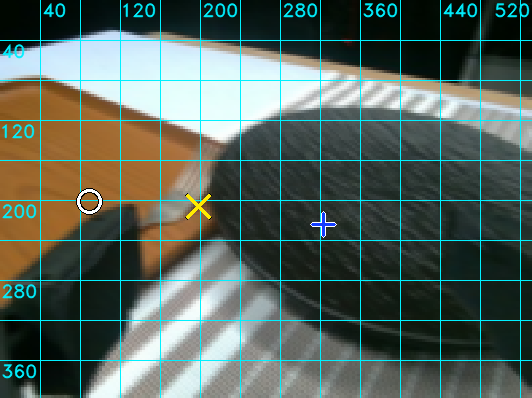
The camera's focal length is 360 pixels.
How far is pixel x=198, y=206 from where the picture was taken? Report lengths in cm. 23.0
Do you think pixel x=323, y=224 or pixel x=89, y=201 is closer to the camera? pixel x=323, y=224
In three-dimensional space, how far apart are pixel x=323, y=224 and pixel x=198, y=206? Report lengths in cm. 8.1
